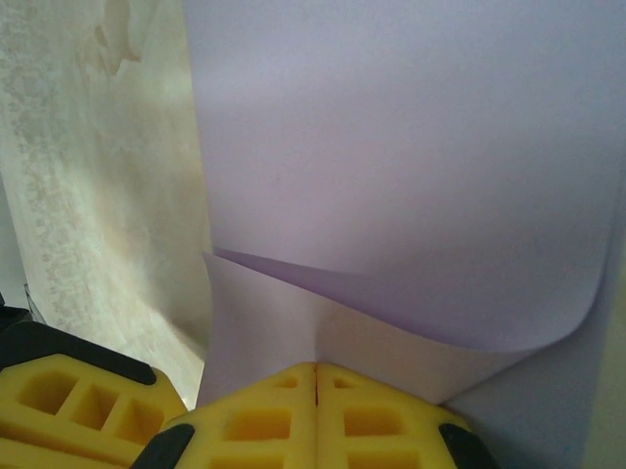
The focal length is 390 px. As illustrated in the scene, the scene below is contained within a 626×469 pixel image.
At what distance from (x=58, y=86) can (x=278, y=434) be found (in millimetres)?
238

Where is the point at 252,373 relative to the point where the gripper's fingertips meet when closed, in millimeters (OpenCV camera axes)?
(-19, 6, 23)

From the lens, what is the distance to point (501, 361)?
0.199ft

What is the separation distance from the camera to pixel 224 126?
103 mm

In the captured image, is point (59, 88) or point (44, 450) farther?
point (59, 88)

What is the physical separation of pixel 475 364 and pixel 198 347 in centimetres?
11.4

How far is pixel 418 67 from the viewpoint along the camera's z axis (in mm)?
60

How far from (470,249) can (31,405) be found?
107 millimetres

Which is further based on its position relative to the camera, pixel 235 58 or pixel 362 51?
pixel 235 58

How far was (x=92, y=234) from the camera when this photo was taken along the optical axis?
231 mm

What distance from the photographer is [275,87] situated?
3.35 inches

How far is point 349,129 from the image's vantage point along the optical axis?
73 mm

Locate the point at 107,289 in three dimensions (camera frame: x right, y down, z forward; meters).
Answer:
(-0.126, 0.031, 0.234)

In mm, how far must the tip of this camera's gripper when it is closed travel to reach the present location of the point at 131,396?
50

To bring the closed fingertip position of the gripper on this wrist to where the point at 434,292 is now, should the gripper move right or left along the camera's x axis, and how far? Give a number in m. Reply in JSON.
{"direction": "right", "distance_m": 0.021}

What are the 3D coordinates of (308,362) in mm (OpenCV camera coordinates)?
(-1, 29, 89)

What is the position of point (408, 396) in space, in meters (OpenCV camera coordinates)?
(0.018, 0.030, 0.074)

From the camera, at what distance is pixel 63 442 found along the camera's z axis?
3.38 inches

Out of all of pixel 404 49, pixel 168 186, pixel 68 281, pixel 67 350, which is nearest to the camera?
pixel 404 49

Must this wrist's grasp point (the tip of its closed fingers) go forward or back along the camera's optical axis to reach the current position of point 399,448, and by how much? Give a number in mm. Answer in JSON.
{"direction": "back", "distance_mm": 35}

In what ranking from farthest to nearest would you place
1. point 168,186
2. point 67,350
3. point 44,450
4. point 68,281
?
point 68,281 > point 168,186 > point 67,350 > point 44,450

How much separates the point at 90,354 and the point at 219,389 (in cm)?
4.3

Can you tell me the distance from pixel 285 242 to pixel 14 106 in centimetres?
37.6

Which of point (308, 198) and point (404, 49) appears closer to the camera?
point (404, 49)

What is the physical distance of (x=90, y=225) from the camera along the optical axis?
0.230 metres

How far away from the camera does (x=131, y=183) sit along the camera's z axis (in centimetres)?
16.4
